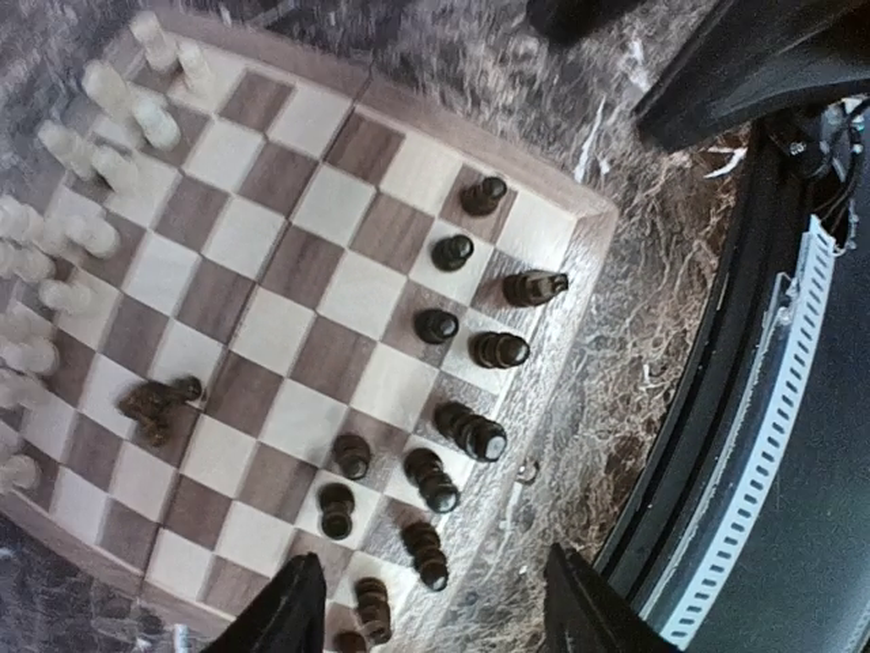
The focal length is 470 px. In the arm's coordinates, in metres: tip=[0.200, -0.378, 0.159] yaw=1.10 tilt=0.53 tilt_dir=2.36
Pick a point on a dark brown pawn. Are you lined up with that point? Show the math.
Dark brown pawn: pixel (481, 197)
Where the gripper would land: (388, 472)
Offset right in the image ≈ 0.038 m
Offset up in the image ≈ 0.117 m
Image right, in the arm's axes = (cos(yaw), sin(yaw)) = (cos(1.10), sin(1.10)) = (0.454, 0.891)
Image up, in the arm's axes = (-sin(yaw), cos(yaw)) = (-0.891, 0.454)
Move = offset right × image right + offset up × image up = 0.038 × (0.454, 0.891) + 0.117 × (-0.891, 0.454) = (-0.087, 0.087) m
New position = tip + move = (0.200, -0.378) + (-0.087, 0.087) = (0.113, -0.291) m
Distance to move = √((-0.087)² + 0.087²) = 0.123 m
Lined up (within 0.02 m)? 0.123 ≥ 0.02, so no
